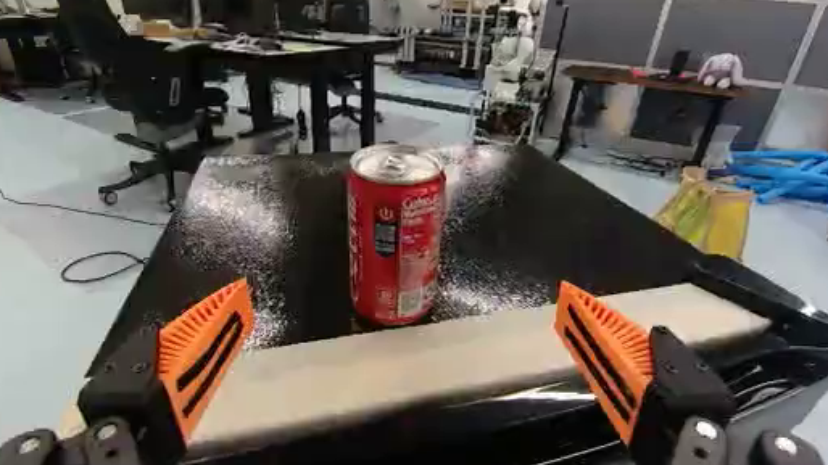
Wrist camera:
How far away from the viewer does the red metal drink can sit, in cm? Just the number. Answer: 22.4
real length of the red metal drink can, in cm? Just the number. Answer: 11.6
In the real world, how wide is the red metal drink can, in cm? Just the number. Answer: 5.6
